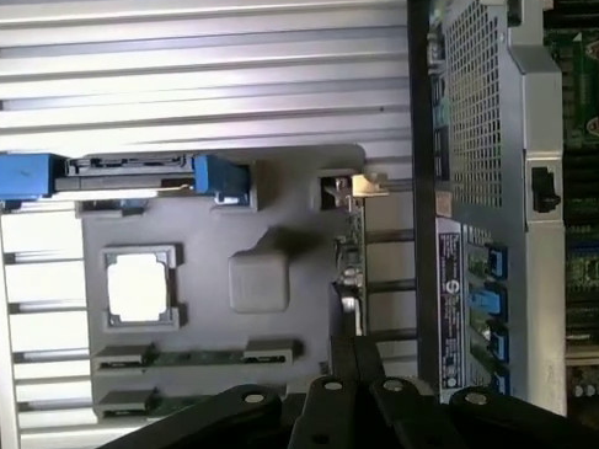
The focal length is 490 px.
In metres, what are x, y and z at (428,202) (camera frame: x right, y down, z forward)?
(0.096, -0.017, 0.357)

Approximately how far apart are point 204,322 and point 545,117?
0.279 m

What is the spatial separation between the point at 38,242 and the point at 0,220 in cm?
3.6

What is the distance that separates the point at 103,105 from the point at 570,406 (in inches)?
16.56

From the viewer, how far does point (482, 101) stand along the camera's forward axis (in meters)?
0.249

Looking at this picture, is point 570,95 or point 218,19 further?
point 218,19

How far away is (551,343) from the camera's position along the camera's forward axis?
0.208 m

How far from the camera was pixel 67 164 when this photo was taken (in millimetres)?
224

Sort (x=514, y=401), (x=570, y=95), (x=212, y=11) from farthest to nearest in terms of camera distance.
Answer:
(x=212, y=11), (x=570, y=95), (x=514, y=401)

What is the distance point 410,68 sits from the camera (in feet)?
1.154

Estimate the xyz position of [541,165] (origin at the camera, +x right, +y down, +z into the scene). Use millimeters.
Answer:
(104, -25, 202)

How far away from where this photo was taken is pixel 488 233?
0.820 ft

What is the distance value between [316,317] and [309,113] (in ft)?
0.517

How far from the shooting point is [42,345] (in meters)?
0.394

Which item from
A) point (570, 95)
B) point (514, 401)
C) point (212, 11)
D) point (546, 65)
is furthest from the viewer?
point (212, 11)

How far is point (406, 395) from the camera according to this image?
0.105 m

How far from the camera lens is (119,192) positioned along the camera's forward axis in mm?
225

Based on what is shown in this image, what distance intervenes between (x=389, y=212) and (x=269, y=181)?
0.314 feet

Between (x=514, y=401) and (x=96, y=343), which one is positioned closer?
(x=514, y=401)

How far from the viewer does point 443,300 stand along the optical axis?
36.2cm

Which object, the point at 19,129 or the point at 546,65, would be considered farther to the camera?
the point at 19,129

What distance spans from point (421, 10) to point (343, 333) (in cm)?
23.5

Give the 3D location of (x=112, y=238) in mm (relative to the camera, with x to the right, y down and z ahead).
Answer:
(-143, 10, 376)
